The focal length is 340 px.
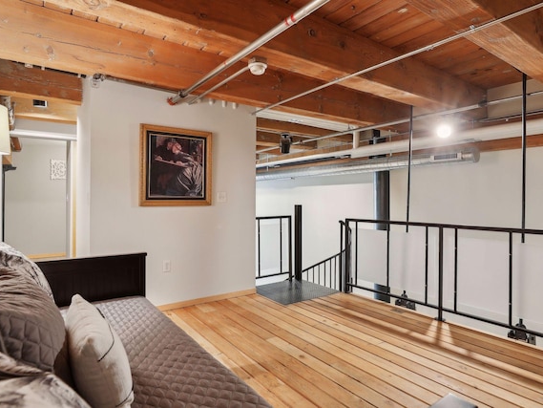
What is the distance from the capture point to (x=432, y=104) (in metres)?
3.60

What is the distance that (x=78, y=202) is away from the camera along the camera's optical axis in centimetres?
357

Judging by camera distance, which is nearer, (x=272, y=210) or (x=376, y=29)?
(x=376, y=29)

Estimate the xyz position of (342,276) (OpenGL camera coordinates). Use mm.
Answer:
(951, -975, -4558)

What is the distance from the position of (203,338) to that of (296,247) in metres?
2.37

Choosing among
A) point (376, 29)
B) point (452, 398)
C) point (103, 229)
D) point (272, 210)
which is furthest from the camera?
point (272, 210)

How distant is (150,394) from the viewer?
3.97 feet

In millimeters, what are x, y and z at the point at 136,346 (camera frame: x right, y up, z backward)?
(-634, -671, -1614)

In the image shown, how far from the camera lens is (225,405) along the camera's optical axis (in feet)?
3.77

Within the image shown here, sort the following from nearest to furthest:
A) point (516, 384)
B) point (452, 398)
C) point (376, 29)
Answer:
point (452, 398) < point (516, 384) < point (376, 29)

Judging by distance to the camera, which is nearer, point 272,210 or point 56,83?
point 56,83

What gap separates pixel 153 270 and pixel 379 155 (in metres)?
3.92

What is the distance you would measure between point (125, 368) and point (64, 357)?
176 millimetres

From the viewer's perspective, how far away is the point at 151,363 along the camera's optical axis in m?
1.44

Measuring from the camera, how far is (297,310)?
11.4ft

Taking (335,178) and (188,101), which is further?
(335,178)

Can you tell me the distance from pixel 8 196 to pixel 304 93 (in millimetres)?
6078

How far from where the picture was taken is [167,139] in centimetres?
350

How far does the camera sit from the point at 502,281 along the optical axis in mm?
2698

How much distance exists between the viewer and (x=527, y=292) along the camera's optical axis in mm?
2537

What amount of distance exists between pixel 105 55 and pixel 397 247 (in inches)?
123

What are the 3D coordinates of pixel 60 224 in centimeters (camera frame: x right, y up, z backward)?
(-413, -39, -672)

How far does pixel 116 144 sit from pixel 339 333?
267cm
